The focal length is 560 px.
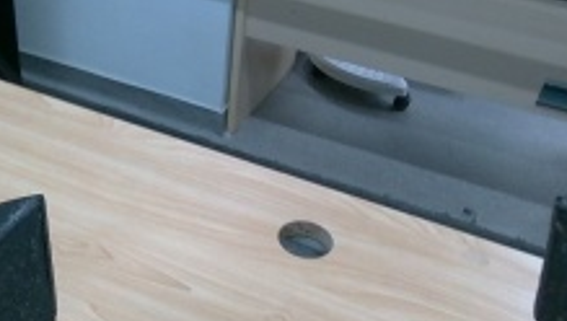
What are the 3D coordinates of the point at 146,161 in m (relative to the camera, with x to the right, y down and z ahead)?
(-0.141, 0.001, 0.570)

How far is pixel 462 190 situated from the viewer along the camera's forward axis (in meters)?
1.647

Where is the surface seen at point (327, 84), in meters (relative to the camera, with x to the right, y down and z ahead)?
(0.157, -0.279, 2.099)

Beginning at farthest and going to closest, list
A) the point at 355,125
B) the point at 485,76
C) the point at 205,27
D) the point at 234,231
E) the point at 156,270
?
the point at 355,125, the point at 205,27, the point at 485,76, the point at 234,231, the point at 156,270

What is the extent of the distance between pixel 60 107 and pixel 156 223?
0.232m

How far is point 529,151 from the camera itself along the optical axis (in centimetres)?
188.3

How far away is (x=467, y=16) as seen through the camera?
136.3 cm

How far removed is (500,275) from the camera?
501 millimetres

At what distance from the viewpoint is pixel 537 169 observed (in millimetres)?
1789

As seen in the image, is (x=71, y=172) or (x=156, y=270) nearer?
(x=156, y=270)

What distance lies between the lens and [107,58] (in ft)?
5.837

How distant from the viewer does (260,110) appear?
74.19 inches

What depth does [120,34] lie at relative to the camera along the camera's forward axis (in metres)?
1.715

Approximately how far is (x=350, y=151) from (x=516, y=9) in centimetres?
61.9

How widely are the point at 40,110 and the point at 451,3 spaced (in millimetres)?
1040

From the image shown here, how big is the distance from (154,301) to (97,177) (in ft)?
0.556

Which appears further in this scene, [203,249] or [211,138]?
[211,138]

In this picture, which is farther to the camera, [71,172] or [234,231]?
[71,172]

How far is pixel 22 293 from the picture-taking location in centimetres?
8.2

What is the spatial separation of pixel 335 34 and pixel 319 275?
3.679 feet

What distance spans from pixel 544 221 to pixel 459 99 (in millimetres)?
681

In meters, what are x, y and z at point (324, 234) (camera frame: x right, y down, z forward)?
(0.037, 0.068, 0.517)

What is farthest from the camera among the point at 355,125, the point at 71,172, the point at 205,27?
the point at 355,125
